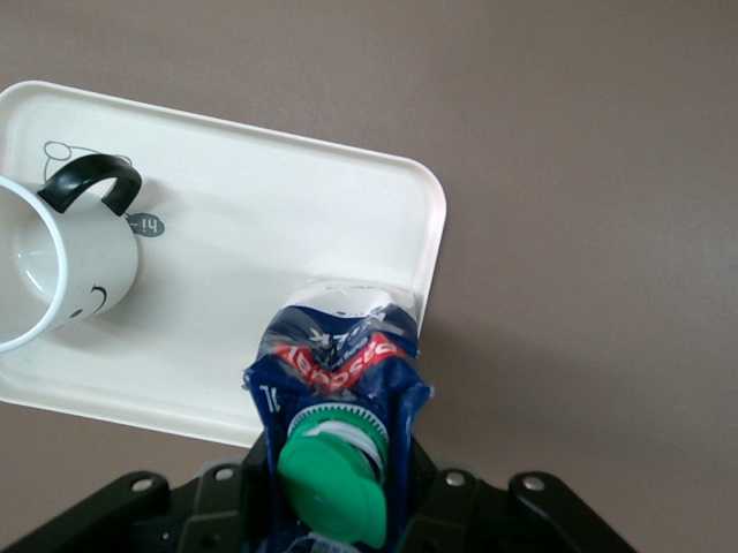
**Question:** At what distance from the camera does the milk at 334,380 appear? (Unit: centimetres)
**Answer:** 13.6

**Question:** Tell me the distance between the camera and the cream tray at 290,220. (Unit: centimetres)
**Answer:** 31.3

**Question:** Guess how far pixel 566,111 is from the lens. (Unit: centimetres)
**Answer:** 30.9

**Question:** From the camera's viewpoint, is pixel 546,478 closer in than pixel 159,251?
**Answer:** Yes.

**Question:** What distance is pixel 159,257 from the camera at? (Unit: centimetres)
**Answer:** 31.5

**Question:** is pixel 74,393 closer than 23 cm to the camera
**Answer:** No.

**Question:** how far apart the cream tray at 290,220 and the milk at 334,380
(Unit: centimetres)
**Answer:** 19.7

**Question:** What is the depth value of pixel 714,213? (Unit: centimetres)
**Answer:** 31.8

